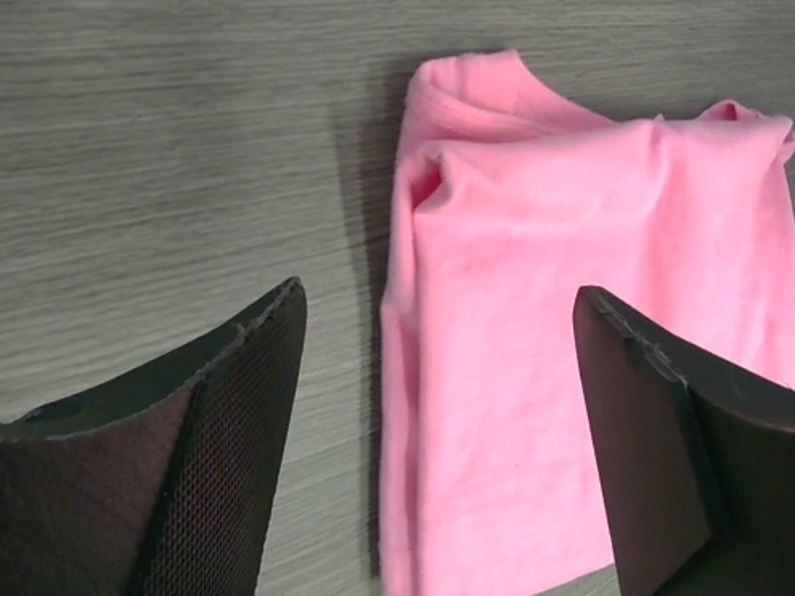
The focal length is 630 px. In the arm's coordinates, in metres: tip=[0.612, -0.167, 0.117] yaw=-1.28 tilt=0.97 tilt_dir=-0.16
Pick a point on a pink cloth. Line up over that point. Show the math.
Pink cloth: at (530, 198)
Where the gripper would land: (310, 258)
Error right in the image ≈ 0.075 m
Error up in the image ≈ 0.021 m
Image right, in the arm's axes = (cos(yaw), sin(yaw)) = (cos(-1.28), sin(-1.28)) = (0.287, -0.958)
Image up, in the arm's axes = (-sin(yaw), cos(yaw)) = (0.958, 0.287)
Move = error right × image right + error up × image up = 0.075 × (0.287, -0.958) + 0.021 × (0.958, 0.287) = (0.042, -0.066) m
Target = tip + move = (0.612, -0.167) + (0.042, -0.066) = (0.654, -0.233) m
Distance to move = √(0.042² + (-0.066)²) = 0.078 m
Lined up before moving (within 0.02 m)? 0.078 ≥ 0.02, so no
